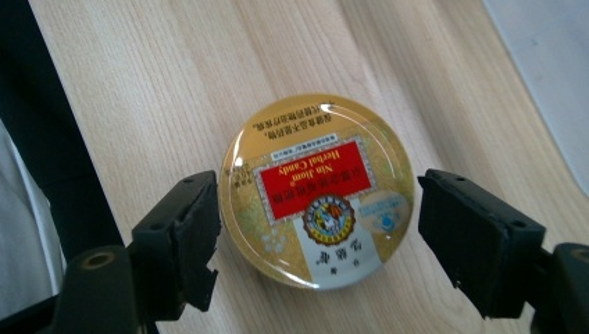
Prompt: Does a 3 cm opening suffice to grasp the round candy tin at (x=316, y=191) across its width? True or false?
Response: False.

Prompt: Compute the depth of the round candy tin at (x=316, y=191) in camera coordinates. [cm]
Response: Approximately 10.5 cm.

